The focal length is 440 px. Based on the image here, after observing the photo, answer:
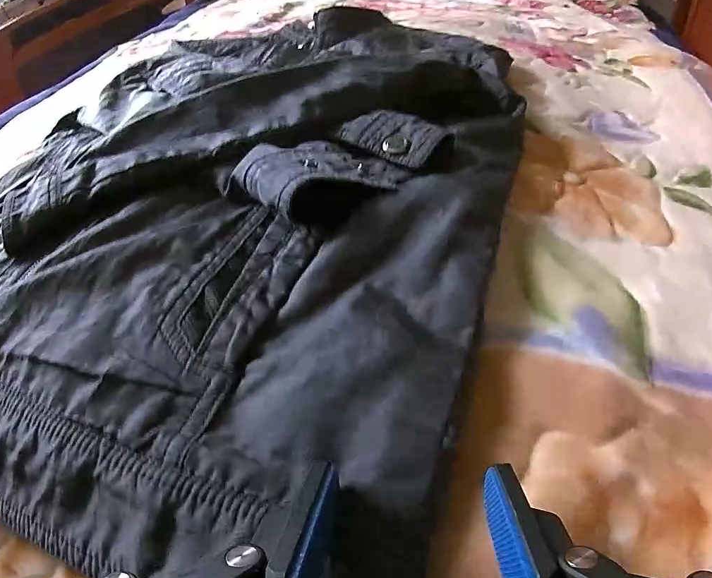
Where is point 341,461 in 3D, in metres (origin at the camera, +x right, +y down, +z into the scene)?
(-0.005, 0.052, 0.127)

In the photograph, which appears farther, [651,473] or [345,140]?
[345,140]

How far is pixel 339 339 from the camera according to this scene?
0.162 meters

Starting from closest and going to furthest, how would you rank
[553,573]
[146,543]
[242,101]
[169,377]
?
[553,573] < [146,543] < [169,377] < [242,101]

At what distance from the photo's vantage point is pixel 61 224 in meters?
0.231

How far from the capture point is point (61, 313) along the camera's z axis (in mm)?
178

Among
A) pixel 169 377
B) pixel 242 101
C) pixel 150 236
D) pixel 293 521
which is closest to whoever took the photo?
pixel 293 521

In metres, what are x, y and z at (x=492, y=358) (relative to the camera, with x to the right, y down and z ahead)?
(0.054, 0.027, 0.169)

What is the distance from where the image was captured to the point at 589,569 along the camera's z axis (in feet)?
0.193

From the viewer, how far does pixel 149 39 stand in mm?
649

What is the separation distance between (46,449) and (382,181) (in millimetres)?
206

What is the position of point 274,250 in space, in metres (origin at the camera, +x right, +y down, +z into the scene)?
(-0.037, -0.018, 0.201)

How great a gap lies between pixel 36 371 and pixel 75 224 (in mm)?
117

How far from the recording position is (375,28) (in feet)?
1.370

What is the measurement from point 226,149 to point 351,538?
230 millimetres

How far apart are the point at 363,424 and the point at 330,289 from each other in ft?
0.212

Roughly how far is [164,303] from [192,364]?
3.7 centimetres

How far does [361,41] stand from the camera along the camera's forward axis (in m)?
0.397

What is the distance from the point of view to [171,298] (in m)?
0.180

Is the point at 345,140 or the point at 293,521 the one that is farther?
the point at 345,140

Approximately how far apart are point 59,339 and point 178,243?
0.075 metres

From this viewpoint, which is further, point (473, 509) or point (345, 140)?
point (345, 140)

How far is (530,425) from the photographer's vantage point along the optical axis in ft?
0.479
